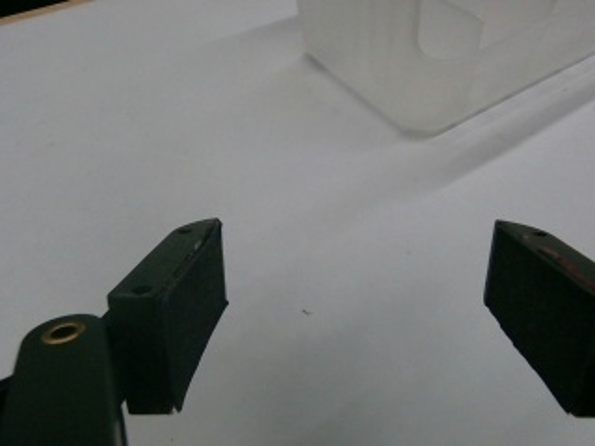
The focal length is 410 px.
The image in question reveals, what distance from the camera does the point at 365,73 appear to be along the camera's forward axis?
23.3 centimetres

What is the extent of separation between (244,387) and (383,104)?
17.1cm

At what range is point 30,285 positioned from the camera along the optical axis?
18.3 centimetres

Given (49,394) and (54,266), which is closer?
(49,394)

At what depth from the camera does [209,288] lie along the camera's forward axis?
0.090 m

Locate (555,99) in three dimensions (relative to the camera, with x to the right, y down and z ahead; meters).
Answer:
(0.163, -0.078, 0.245)

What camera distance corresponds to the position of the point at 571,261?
0.076 metres

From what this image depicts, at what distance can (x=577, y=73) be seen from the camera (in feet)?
0.856

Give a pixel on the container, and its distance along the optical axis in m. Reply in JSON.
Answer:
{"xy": [443, 84], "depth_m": 0.199}

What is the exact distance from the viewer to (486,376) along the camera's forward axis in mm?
146

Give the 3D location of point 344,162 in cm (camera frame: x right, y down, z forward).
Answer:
(2.6, -3.3, 22.0)

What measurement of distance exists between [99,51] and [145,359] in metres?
0.307

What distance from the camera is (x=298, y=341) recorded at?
0.160 m

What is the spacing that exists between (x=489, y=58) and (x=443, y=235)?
95mm

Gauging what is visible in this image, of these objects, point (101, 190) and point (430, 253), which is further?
point (101, 190)

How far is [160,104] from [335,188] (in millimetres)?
133

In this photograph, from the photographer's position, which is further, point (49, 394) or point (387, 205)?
point (387, 205)

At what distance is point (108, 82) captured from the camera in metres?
0.281
